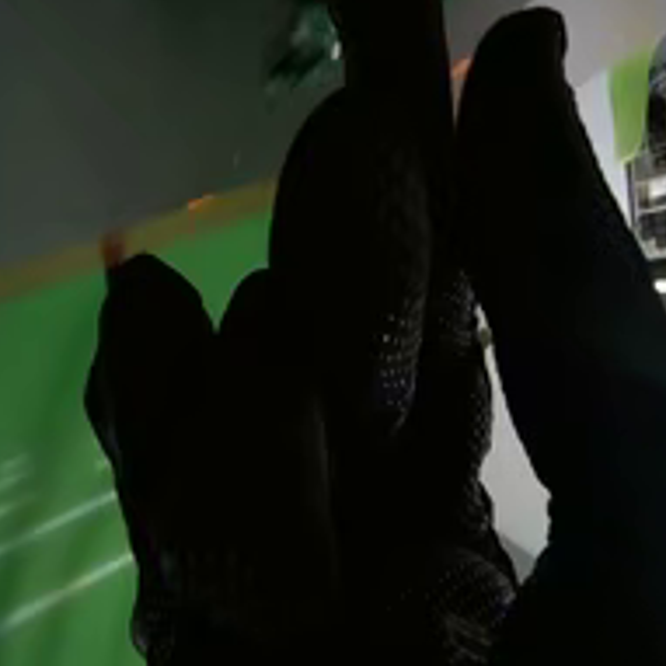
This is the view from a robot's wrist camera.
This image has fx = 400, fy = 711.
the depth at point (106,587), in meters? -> roughly 1.184 m
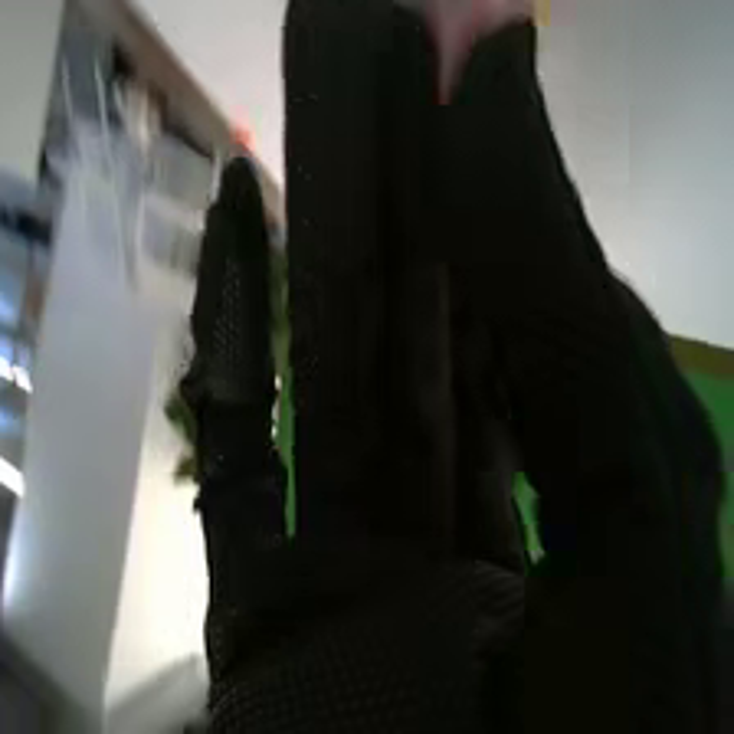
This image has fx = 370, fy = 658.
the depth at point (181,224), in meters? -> roughly 2.510 m
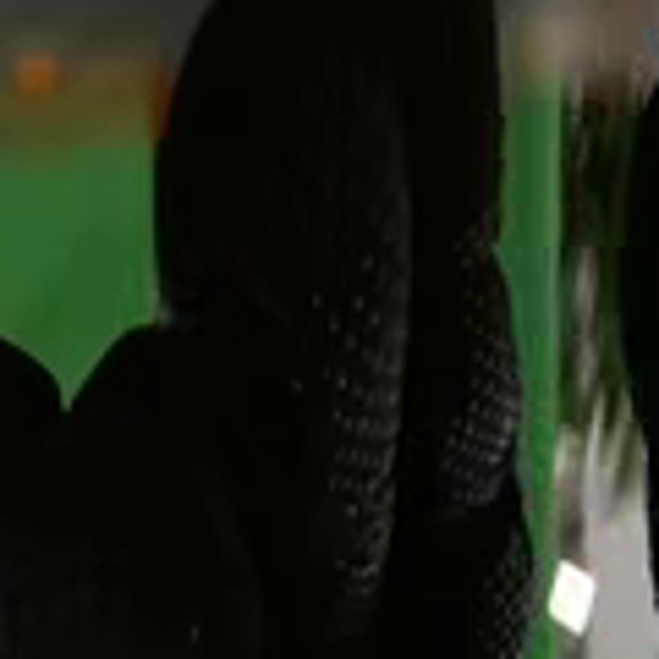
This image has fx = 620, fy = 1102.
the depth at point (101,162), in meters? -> roughly 1.274 m
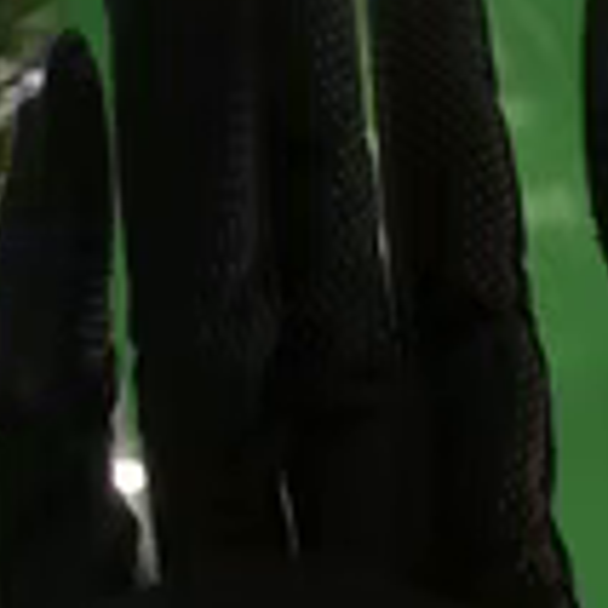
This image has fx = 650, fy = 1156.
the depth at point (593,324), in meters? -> roughly 1.254 m
